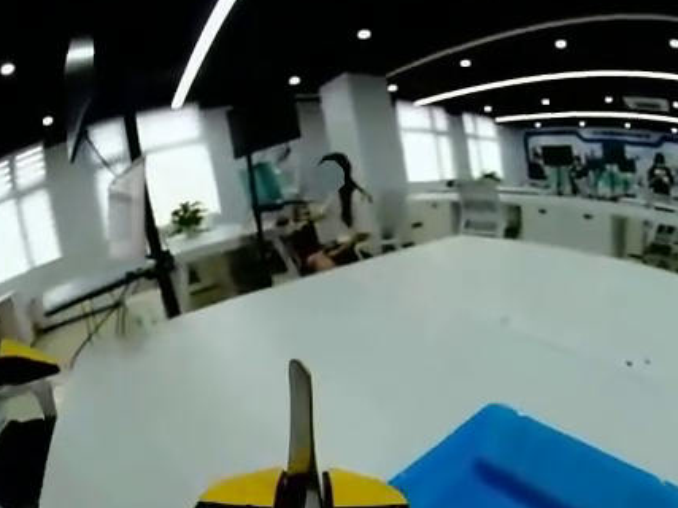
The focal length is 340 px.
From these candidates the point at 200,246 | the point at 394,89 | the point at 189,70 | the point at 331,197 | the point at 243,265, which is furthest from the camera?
the point at 394,89

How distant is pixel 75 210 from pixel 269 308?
450.3 centimetres

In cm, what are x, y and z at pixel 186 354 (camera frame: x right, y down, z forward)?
(-22.7, 14.7, 44.9)

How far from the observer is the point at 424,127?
5483 mm

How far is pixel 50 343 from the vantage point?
2.837 metres

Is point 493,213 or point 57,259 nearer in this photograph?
point 493,213

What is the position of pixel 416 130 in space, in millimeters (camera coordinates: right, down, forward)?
(1362, -2148, 5452)

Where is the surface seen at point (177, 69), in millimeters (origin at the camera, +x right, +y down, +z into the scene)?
(-1795, -2288, 3223)

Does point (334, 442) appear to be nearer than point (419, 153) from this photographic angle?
Yes

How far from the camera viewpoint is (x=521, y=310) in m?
0.461

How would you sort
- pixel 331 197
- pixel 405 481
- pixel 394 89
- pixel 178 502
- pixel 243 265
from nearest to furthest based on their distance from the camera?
pixel 405 481
pixel 178 502
pixel 331 197
pixel 243 265
pixel 394 89

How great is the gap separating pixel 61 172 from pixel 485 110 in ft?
23.210

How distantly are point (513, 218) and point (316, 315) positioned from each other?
2721 millimetres

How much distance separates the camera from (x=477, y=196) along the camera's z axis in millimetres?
2848

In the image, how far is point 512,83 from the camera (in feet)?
13.487

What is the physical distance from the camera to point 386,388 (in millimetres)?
323

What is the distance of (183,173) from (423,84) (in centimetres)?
407.5

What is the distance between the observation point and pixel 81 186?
352.3 centimetres

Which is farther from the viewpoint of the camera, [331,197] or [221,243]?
[331,197]

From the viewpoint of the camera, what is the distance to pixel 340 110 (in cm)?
427.7

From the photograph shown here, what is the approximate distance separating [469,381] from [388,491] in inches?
10.69

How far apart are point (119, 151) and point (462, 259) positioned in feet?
14.699

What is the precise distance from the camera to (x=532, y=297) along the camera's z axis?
19.83 inches
